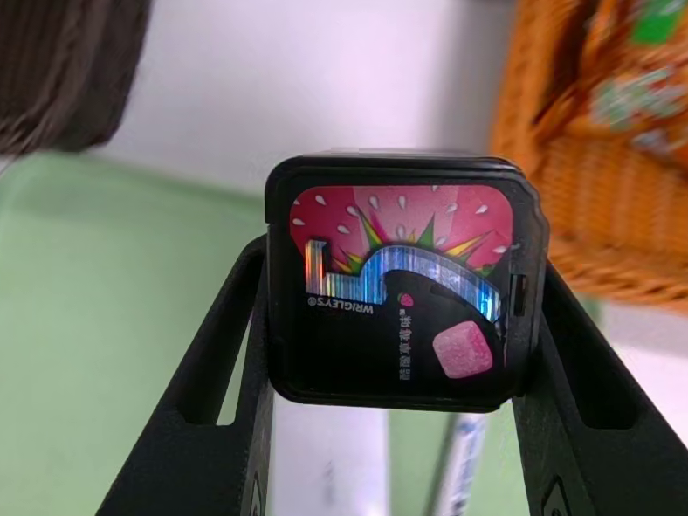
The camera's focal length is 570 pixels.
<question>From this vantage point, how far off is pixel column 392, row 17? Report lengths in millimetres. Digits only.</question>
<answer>385</answer>
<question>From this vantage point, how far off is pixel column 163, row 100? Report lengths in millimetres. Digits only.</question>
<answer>380</answer>
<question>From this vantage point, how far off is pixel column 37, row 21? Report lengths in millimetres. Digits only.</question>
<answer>390</answer>
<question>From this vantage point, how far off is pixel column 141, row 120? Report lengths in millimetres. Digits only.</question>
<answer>377</answer>
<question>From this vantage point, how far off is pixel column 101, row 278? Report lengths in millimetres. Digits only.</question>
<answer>352</answer>
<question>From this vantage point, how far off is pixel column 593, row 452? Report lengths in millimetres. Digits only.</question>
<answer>80</answer>
